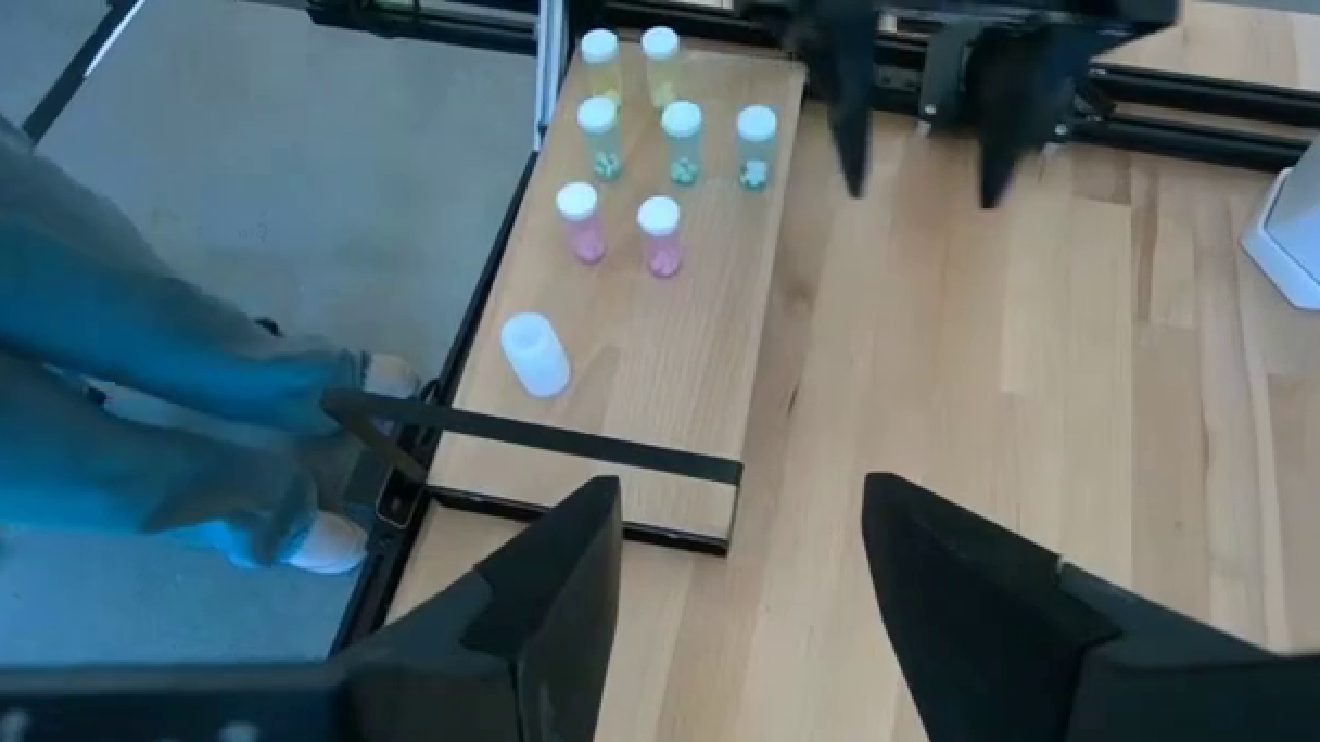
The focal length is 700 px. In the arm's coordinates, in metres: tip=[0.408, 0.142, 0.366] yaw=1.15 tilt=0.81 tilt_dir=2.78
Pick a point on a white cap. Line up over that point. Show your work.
White cap: at (758, 118)
Where the gripper would land: (740, 669)
Offset right in the picture ≈ 0.023 m
Offset up in the picture ≈ 0.362 m
Picture right, in the arm's axes = (cos(yaw), sin(yaw)) = (cos(1.15), sin(1.15)) = (0.408, 0.913)
Picture up, in the arm's axes = (-sin(yaw), cos(yaw)) = (-0.913, 0.408)
Move = offset right · picture right + offset up · picture up = 0.023 · (0.408, 0.913) + 0.362 · (-0.913, 0.408) = (-0.321, 0.169) m
Goal = tip + move = (0.408, 0.142) + (-0.321, 0.169) = (0.087, 0.311) m
Length of the move = √((-0.321)² + 0.169²) = 0.363 m
Already lined up (within 0.02 m)? 0.363 ≥ 0.02, so no
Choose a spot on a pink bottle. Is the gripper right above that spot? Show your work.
Pink bottle: at (580, 194)
Where the gripper would land: (740, 669)
Offset right in the picture ≈ -0.098 m
Offset up in the picture ≈ 0.285 m
Picture right, in the arm's axes = (cos(yaw), sin(yaw)) = (cos(1.15), sin(1.15)) = (0.408, 0.913)
Picture up, in the arm's axes = (-sin(yaw), cos(yaw)) = (-0.913, 0.408)
Move = offset right · picture right + offset up · picture up = -0.098 · (0.408, 0.913) + 0.285 · (-0.913, 0.408) = (-0.300, 0.027) m
Goal = tip + move = (0.408, 0.142) + (-0.300, 0.027) = (0.108, 0.169) m
Length of the move = √((-0.300)² + 0.027²) = 0.301 m
Lined up (within 0.02 m)? 0.301 ≥ 0.02, so no
